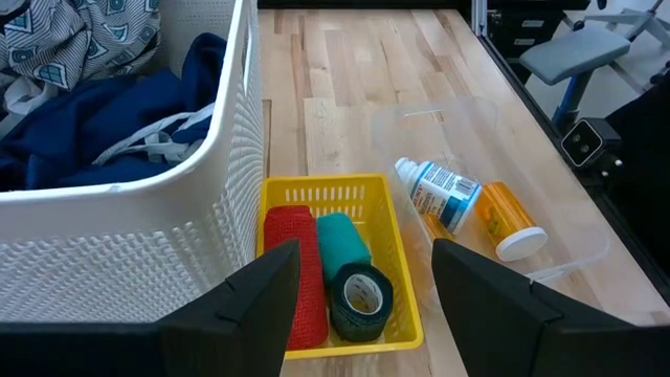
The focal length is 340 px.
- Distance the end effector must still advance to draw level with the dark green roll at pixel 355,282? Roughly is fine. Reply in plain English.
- Around 5in to go.
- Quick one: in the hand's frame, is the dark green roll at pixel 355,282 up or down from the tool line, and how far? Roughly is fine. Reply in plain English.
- The up/down move of the end effector in its own frame that lines it up with the dark green roll at pixel 355,282 is 4in down.
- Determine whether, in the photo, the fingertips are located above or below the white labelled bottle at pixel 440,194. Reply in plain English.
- In the photo, the fingertips are below the white labelled bottle at pixel 440,194.
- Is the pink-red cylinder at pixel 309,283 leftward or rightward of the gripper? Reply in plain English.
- For the pink-red cylinder at pixel 309,283, it's left.
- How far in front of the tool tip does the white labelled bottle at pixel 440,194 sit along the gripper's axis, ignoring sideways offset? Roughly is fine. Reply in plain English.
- About 8in.
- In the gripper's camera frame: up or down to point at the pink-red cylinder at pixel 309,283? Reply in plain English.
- In the picture, down.
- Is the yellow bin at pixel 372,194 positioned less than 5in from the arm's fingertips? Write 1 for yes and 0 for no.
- 0
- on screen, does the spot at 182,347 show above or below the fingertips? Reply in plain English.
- The spot at 182,347 appears below the fingertips in the picture.
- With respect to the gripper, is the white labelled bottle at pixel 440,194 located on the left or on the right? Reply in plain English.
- Right, judging by the image.
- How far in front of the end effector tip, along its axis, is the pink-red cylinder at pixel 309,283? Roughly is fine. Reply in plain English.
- Around 5in to go.
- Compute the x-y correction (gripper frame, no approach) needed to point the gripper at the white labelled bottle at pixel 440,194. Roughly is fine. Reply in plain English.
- It's 3in to the right and 2in down in the gripper's frame.
